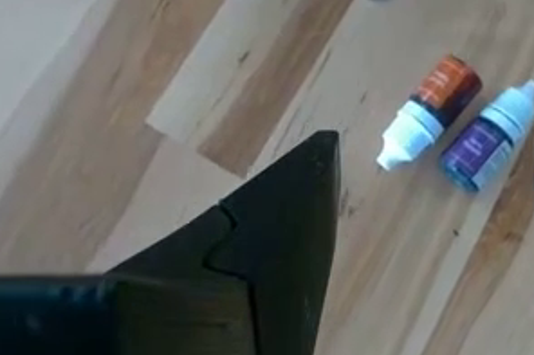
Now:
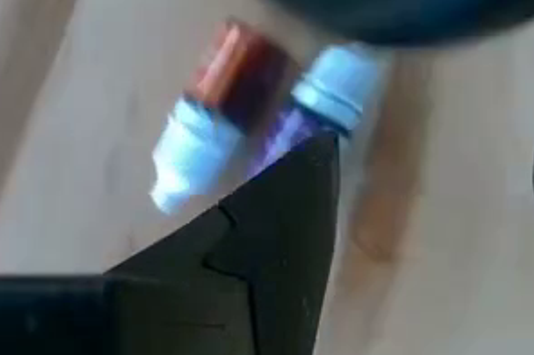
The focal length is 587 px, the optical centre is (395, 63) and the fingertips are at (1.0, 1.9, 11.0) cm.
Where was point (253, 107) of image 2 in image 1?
[455, 114]
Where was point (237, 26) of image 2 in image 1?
[455, 60]
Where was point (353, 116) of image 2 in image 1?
[517, 131]
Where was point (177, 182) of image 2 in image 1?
[399, 153]
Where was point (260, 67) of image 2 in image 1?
[468, 89]
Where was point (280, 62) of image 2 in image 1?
[478, 89]
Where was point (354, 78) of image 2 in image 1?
[522, 107]
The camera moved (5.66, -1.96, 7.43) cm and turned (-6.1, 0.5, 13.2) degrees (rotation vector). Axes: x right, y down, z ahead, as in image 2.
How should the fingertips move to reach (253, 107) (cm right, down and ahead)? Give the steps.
Same point in image 1: (455, 114)
Lens distortion: small
With the camera's turn undone = (455, 114) rotated by (6.1, -0.5, -13.2) degrees = (453, 38)
Shift in x = 453 - 253 = 200 px
Pixels from centre = 453 - 395 = 58 px
Depth = (focal length · move right - pixels from centre · move ahead) / shift = (587 · 5.66 - 58 · 7.43) / 200 = (3322.42 - 430.94) / 200 = 2891.48 / 200 = 14.5 cm
Right of the camera = (x - centre x) · depth / focal length = (253 - 395) · 14.5 / 587 = -3.5 cm
Down from the camera = (y - centre y) · depth / focal length = (107 - 63) · 14.5 / 587 = 1.1 cm
From the fingertips = (right, down, depth) - fingertips = (-3.5, 1.1, 14.5) - (1.0, 1.9, 11.0) = (-4.5, -0.8, 3.5) cm
Between the fingers? no
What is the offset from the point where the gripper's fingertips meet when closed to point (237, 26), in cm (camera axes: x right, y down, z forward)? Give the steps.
Same point in image 1: (455, 60)
Lens distortion: small
With the camera's turn undone = (455, 60) rotated by (6.1, -0.5, -13.2) degrees = (441, -15)
Shift in x = 441 - 237 = 204 px
Pixels from centre = 441 - 395 = 46 px
Depth = (focal length · move right - pixels from centre · move ahead) / shift = (587 · 5.66 - 46 · 7.43) / 204 = (3322.42 - 341.78) / 204 = 2980.64 / 204 = 14.6 cm
Right of the camera = (x - centre x) · depth / focal length = (237 - 395) · 14.6 / 587 = -3.9 cm
Down from the camera = (y - centre y) · depth / focal length = (26 - 63) · 14.6 / 587 = -0.9 cm
From the fingertips = (right, down, depth) - fingertips = (-3.9, -0.9, 14.6) - (1.0, 1.9, 11.0) = (-4.9, -2.8, 3.6) cm
Between the fingers? no
